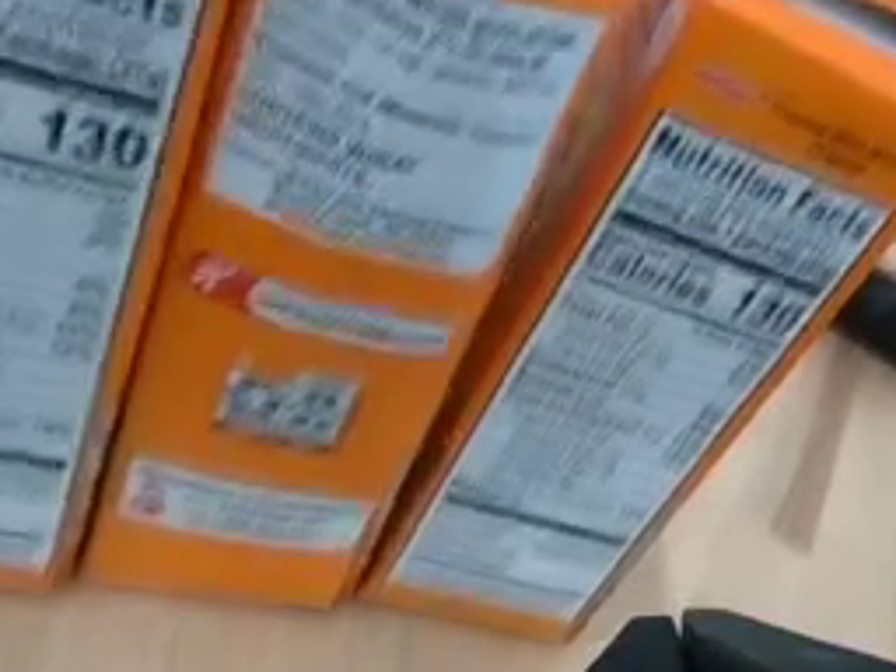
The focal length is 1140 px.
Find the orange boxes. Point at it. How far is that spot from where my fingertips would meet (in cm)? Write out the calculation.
Where the fingertips would meet: pixel (673, 667), depth ≈ 11.0 cm
Orange boxes: pixel (285, 218), depth ≈ 13.2 cm
Ahead = object depth - fingertip depth = 13.2 - 11.0 = 2.2 cm
Right of the fingertips ≈ -4.3 cm
Down from the fingertips ≈ -4.8 cm
Total distance = √(ahead² + right² + down²) = √(2.2² + (-4.3)² + (-4.8)²) = 6.8 cm
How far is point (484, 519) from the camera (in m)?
0.188
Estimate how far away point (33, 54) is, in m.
0.115
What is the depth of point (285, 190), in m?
0.129
